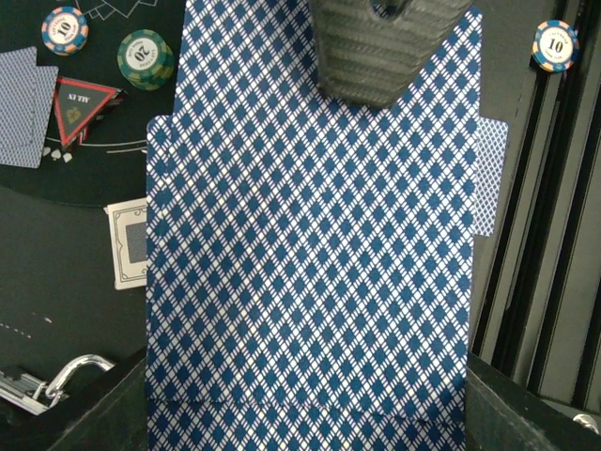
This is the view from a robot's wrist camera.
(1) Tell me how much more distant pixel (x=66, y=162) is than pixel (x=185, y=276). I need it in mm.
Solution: Around 229 mm deeper.
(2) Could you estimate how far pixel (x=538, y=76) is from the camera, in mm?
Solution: Approximately 287 mm.
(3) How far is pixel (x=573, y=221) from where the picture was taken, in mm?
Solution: Roughly 259 mm.
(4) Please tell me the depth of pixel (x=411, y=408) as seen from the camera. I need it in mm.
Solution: Close to 70 mm.
